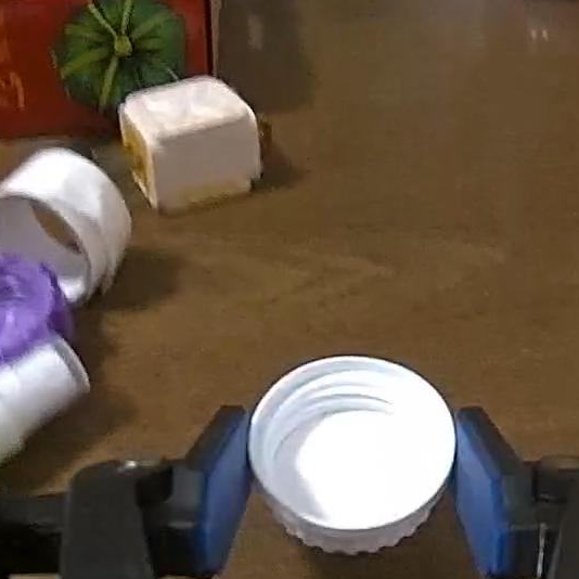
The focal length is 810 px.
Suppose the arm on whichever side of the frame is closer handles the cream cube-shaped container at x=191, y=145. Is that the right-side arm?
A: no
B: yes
A
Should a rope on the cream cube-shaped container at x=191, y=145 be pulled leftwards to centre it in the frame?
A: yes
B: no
B
